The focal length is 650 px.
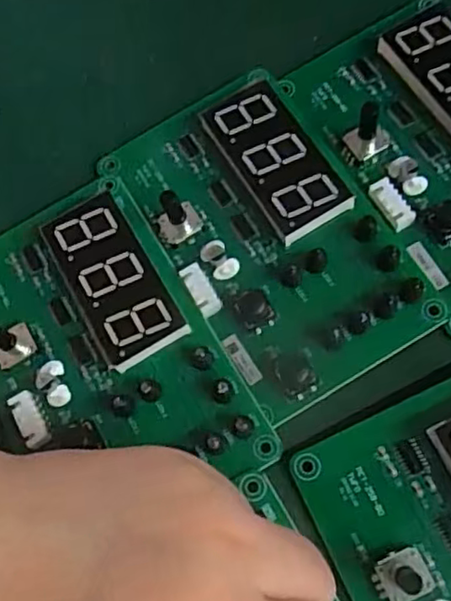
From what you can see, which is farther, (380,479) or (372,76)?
(372,76)

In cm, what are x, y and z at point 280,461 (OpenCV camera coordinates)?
(1.7, 5.0, 20.5)

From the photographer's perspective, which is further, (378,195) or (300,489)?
(378,195)

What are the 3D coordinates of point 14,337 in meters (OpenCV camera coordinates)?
(-0.071, 0.012, 0.219)

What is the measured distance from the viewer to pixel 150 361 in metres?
0.219

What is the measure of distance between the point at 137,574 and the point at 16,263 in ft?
0.451

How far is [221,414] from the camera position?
8.21 inches

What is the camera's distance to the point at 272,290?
0.223 meters

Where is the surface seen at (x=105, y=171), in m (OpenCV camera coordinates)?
(-0.046, -0.049, 0.248)

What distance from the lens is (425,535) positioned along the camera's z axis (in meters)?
0.192

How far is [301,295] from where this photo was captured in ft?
0.727

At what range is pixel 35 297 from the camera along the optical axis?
231 millimetres

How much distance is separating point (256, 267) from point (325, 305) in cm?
2.7

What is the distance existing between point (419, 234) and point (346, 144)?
4.3 centimetres

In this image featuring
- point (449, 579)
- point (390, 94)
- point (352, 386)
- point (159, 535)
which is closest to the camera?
point (159, 535)

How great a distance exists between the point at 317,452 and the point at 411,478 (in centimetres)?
2.9

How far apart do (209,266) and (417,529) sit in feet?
0.350

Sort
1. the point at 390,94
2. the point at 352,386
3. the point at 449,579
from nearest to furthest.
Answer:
the point at 449,579 → the point at 352,386 → the point at 390,94

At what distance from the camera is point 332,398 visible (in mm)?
211

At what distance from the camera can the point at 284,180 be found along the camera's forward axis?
0.228 metres

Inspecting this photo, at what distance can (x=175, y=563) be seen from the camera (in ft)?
0.431

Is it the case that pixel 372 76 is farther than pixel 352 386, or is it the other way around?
pixel 372 76
